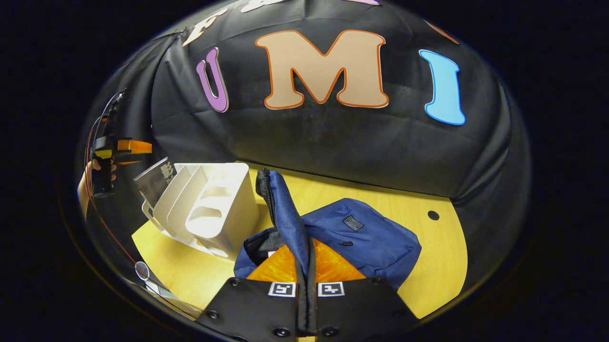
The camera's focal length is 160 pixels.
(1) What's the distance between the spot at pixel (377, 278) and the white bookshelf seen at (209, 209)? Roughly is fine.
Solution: 0.32m.
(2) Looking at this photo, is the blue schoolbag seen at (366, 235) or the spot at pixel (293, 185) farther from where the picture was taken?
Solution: The spot at pixel (293, 185).
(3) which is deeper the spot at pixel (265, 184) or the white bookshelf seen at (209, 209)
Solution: The white bookshelf seen at (209, 209).
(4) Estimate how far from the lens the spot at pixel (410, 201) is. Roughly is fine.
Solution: 0.48m.
